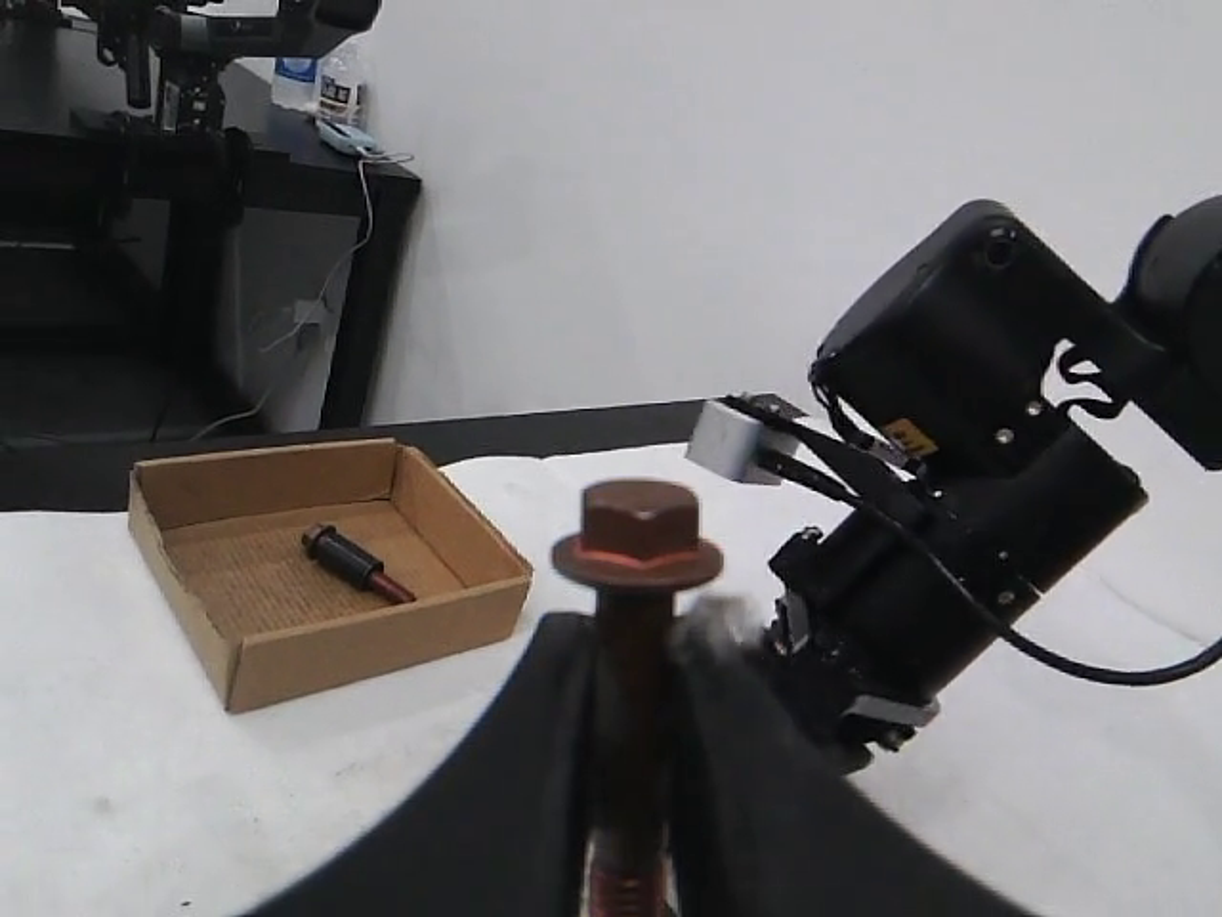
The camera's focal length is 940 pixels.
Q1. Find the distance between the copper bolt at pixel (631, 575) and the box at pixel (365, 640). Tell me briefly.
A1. I get 36.9 cm.

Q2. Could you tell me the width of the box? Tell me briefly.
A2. Close to 16.5 cm.

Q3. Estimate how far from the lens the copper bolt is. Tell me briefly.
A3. That's 9.9 cm.

